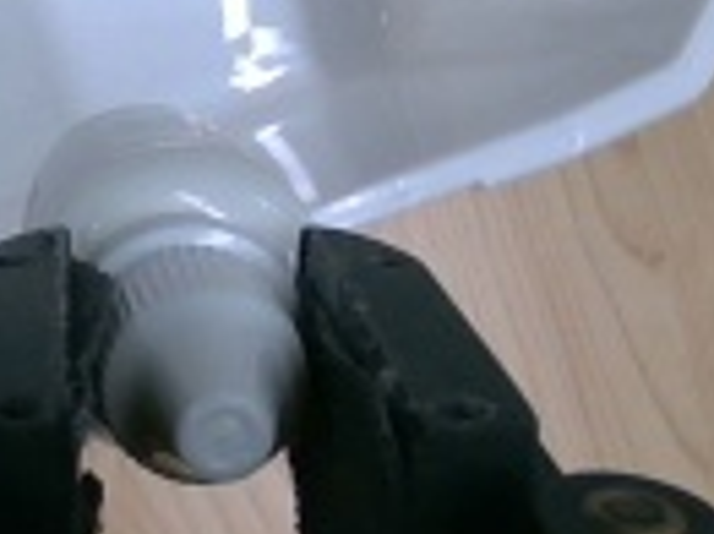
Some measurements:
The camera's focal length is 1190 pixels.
Q: What's the distance from my viewpoint to the white tube at (182,291)? (in mm) A rough figure will do.
A: 96
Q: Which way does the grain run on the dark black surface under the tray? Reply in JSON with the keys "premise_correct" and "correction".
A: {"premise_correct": false, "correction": "The surface is not dark black; it is a light, tan wood-grain surface."}
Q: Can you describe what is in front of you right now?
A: My two black gripper fingers are on either side of a pale grey-white container with a tapered, ridged cap. Behind it is a glossy white plastic tray or bin with a raised rim. Everything is over a light wood-grain surface.
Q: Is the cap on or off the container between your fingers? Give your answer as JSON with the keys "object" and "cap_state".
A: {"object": "container between the gripper fingers", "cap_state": "on"}
